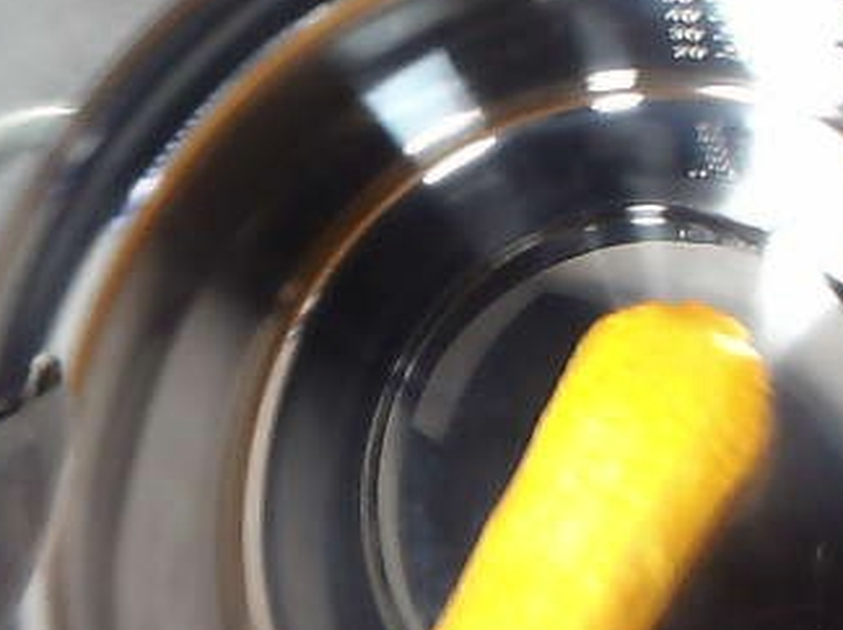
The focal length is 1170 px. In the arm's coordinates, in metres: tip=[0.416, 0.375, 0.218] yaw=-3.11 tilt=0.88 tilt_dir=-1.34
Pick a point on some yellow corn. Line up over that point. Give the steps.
Yellow corn: at (597, 532)
Spot straight below the gripper: (607, 547)
Error right in the image ≈ -0.001 m
Error up in the image ≈ 0.003 m
Image right, in the arm's axes = (cos(yaw), sin(yaw)) = (cos(-3.11), sin(-3.11)) = (-1.000, -0.032)
Image up, in the arm's axes = (-sin(yaw), cos(yaw)) = (0.032, -1.000)
Move = error right × image right + error up × image up = -0.001 × (-1.000, -0.032) + 0.003 × (0.032, -1.000) = (0.001, -0.003) m
Goal = tip + move = (0.416, 0.375) + (0.001, -0.003) = (0.417, 0.372) m
Length of the move = √(0.001² + (-0.003)²) = 0.003 m
Lined up before moving (within 0.02 m)? 0.003 < 0.02, so yes
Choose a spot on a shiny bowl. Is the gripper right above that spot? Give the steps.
Shiny bowl: at (154, 143)
Spot straight below the gripper: (607, 547)
Error right in the image ≈ -0.083 m
Error up in the image ≈ 0.076 m
Image right, in the arm's axes = (cos(yaw), sin(yaw)) = (cos(-3.11), sin(-3.11)) = (-1.000, -0.032)
Image up, in the arm's axes = (-sin(yaw), cos(yaw)) = (0.032, -1.000)
Move = error right × image right + error up × image up = -0.083 × (-1.000, -0.032) + 0.076 × (0.032, -1.000) = (0.085, -0.073) m
Goal = tip + move = (0.416, 0.375) + (0.085, -0.073) = (0.501, 0.302) m
Length of the move = √(0.085² + (-0.073)²) = 0.112 m
Lined up (within 0.02 m)? 0.112 ≥ 0.02, so no
